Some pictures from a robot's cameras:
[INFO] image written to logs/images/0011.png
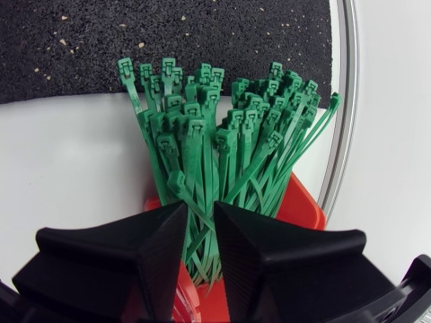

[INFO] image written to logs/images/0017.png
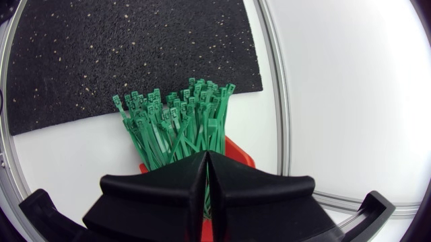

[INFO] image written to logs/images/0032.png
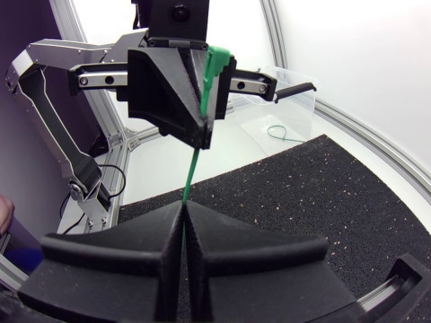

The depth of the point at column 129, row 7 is 0.512 metres.
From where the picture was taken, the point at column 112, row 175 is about 0.553 metres away.
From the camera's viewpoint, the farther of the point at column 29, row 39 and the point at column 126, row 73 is the point at column 29, row 39.
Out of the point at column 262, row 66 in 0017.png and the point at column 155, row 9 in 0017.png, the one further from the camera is the point at column 262, row 66 in 0017.png.
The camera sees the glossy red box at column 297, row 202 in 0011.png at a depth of 0.188 metres.
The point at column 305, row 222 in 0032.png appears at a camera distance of 0.333 metres.
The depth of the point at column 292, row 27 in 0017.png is 0.381 metres.
